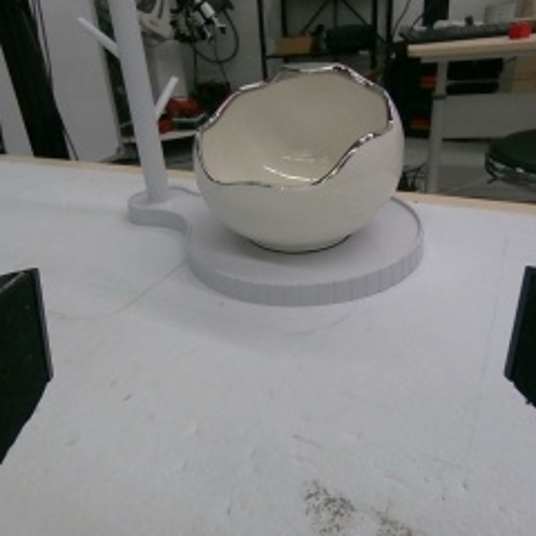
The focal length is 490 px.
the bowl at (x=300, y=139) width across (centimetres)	12.4
